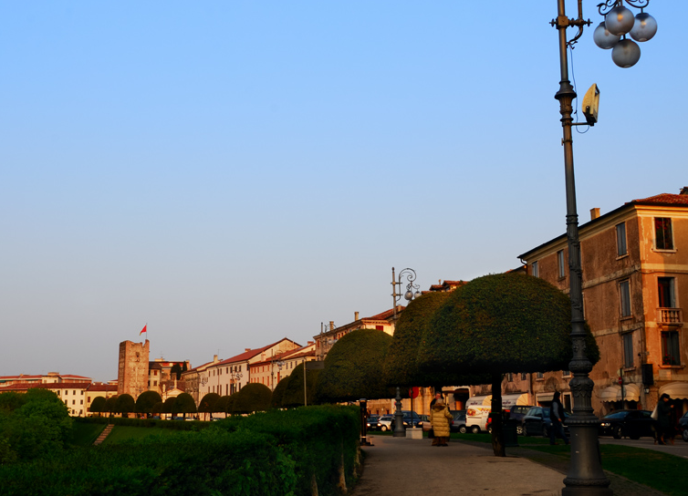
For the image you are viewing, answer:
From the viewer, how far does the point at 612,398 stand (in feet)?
155

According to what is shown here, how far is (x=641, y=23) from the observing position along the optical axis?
471 inches

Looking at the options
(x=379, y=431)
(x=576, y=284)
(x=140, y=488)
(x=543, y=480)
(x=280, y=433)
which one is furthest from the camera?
(x=379, y=431)

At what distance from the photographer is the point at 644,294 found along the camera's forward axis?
153ft

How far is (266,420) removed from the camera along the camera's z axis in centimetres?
1141

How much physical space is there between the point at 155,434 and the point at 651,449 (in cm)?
1760

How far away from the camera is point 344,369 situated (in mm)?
33230

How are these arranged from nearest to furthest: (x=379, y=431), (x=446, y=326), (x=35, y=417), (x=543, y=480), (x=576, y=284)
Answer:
(x=576, y=284) < (x=543, y=480) < (x=446, y=326) < (x=35, y=417) < (x=379, y=431)

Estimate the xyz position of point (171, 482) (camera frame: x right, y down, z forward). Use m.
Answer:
(-1.25, 1.70, 5.91)

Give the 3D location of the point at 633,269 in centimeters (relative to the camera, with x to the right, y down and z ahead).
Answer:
(1702, 126, 4745)

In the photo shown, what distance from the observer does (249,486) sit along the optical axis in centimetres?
777

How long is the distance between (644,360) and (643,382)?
3089 millimetres

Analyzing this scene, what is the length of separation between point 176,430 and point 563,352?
13.7m

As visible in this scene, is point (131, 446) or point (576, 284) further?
point (576, 284)

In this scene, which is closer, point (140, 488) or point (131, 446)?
point (140, 488)

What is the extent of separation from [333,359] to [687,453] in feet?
51.8

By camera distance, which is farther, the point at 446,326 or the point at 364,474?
the point at 446,326

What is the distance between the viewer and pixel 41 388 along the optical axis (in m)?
44.2

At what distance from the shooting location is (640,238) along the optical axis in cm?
4711

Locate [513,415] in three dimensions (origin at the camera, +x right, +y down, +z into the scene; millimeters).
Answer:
(9212, 9103, 44237)

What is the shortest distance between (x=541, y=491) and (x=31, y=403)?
35.2 meters

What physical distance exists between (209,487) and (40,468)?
5.40 ft

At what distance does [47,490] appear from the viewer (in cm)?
449
